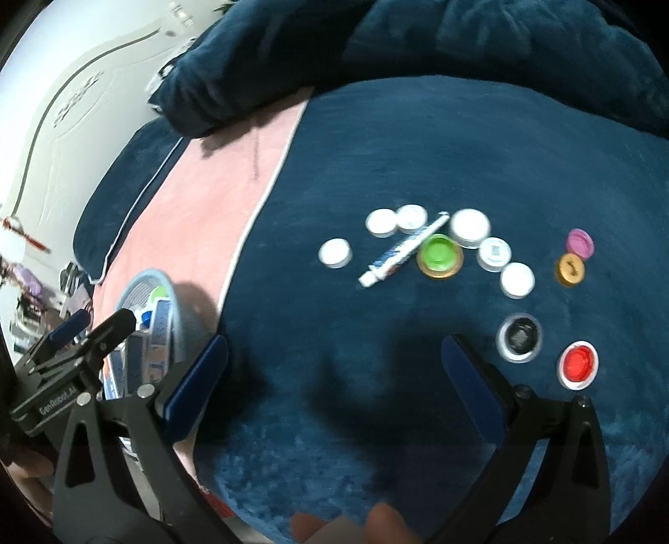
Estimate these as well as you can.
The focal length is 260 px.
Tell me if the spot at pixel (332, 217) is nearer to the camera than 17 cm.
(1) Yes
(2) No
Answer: 2
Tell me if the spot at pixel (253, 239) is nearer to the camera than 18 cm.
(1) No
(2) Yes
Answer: 1
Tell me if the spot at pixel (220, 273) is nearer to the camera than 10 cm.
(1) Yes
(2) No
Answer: 2
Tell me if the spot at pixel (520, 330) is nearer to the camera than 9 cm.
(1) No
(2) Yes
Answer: 1
